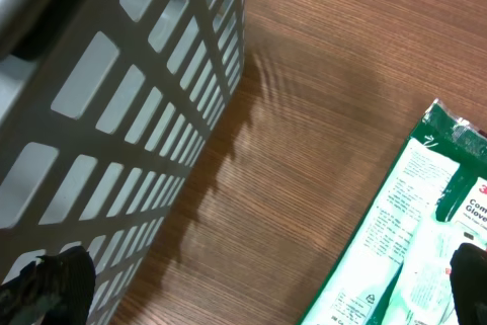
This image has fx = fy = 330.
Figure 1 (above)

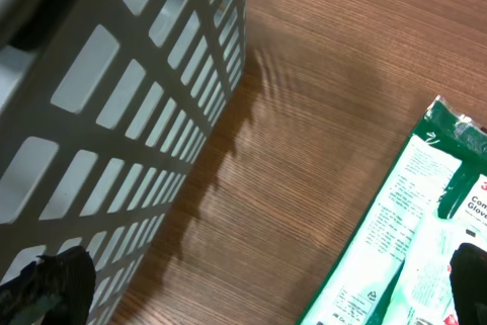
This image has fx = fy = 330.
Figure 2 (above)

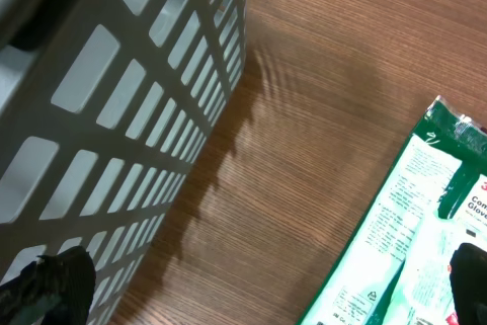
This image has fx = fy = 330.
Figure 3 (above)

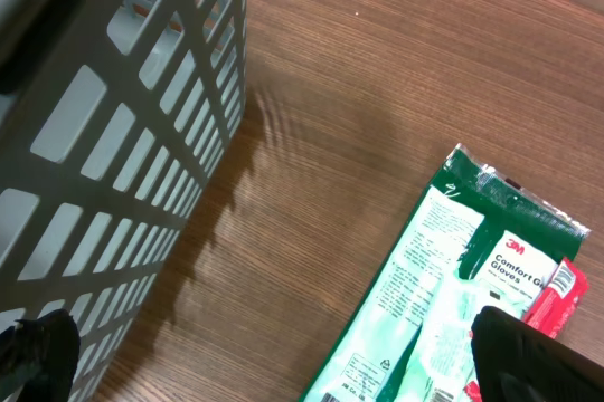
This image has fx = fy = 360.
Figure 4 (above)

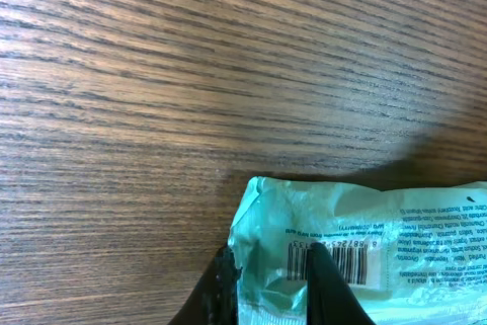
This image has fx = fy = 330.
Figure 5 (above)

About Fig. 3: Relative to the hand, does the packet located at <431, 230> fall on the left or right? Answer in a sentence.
To grasp the packet located at <431, 230>, the jaws have to slide right.

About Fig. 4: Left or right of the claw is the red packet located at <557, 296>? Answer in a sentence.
The lateral correction needed for the red packet located at <557, 296> is to the right.

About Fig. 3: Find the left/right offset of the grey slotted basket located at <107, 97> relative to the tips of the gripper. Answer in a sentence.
The arm's lateral step to align the jaws with the grey slotted basket located at <107, 97> is 6.4 centimeters left.

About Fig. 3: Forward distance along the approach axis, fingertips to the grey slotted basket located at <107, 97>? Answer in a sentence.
Along where the gripper points, the separation between its tips and the grey slotted basket located at <107, 97> is 4.7 centimeters.

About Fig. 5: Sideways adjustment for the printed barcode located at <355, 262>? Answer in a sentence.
To be in line with the printed barcode located at <355, 262>, the fingertips should slide 2.3 centimeters right.

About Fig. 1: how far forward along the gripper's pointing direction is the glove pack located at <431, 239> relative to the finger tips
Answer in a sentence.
The remaining forward travel before the fingers are even with the glove pack located at <431, 239> is 14.6 centimeters.

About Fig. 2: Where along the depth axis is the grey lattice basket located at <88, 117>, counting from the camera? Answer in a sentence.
Looking through the camera, the grey lattice basket located at <88, 117> is about 11.8 centimeters away.

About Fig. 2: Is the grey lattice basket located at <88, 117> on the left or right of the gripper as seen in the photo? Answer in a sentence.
Aligning the TCP with the grey lattice basket located at <88, 117> requires a shift to the left.

